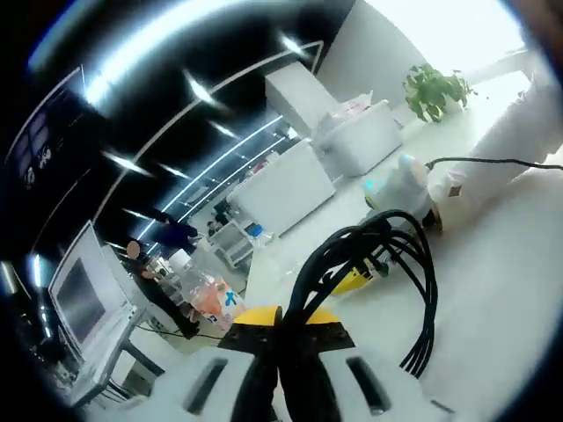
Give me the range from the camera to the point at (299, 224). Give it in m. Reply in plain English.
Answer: It's roughly 0.790 metres from the lens.
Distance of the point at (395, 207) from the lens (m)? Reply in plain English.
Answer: Around 0.179 metres.
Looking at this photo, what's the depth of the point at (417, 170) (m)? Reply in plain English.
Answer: About 0.153 metres.
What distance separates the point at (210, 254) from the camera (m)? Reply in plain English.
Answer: 2.456 metres or so.
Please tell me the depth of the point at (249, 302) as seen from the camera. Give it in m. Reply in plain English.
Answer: Depth: 0.434 metres.
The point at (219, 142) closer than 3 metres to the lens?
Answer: No
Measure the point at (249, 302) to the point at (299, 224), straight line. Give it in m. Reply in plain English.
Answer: About 0.427 metres apart.
